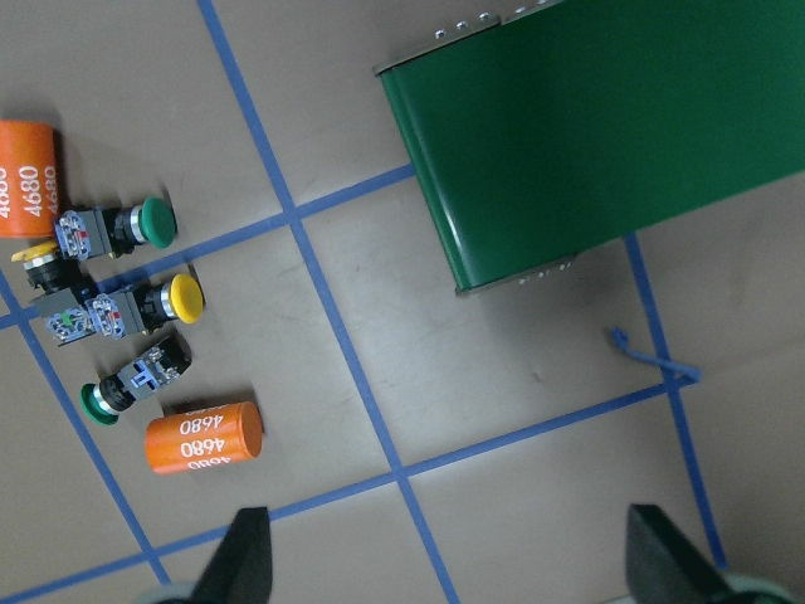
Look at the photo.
If this photo were rotated 90 degrees counterclockwise, would the yellow button located at (185,296) end up nearer the bottom or top?
Bottom

If the camera pans left, will the yellow button located at (185,296) drift toward the middle of the frame?
Yes

